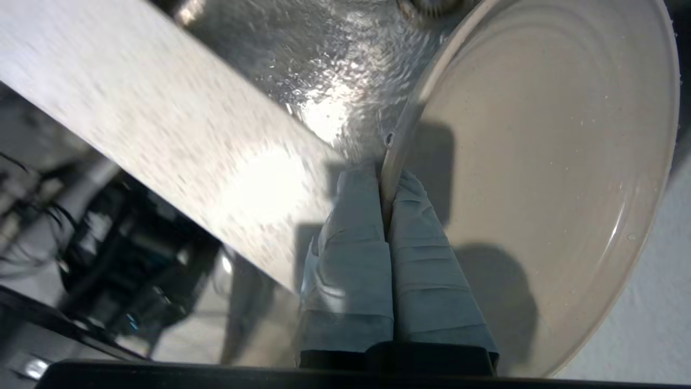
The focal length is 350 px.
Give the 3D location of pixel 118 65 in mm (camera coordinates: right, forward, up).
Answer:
(-151, 225, 86)

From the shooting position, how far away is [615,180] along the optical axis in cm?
18.1

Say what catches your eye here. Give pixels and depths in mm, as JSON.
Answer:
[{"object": "plate", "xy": [545, 178], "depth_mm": 168}]

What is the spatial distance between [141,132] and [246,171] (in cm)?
7.3

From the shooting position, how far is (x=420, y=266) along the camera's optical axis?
85mm

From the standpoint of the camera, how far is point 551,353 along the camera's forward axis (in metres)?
0.174

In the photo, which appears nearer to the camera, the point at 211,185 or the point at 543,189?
the point at 543,189

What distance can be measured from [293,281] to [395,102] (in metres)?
0.304

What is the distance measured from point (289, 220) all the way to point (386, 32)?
329 mm

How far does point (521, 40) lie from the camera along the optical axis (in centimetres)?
13.2

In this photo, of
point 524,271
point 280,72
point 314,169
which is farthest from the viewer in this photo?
point 280,72

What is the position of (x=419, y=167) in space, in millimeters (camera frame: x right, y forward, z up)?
(27, 132, 11)

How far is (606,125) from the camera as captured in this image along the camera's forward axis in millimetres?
169

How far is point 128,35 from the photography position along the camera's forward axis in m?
0.225

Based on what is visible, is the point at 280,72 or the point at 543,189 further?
the point at 280,72

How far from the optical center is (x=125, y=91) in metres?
0.226

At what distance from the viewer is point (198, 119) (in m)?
0.232

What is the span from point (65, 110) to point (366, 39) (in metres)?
0.346
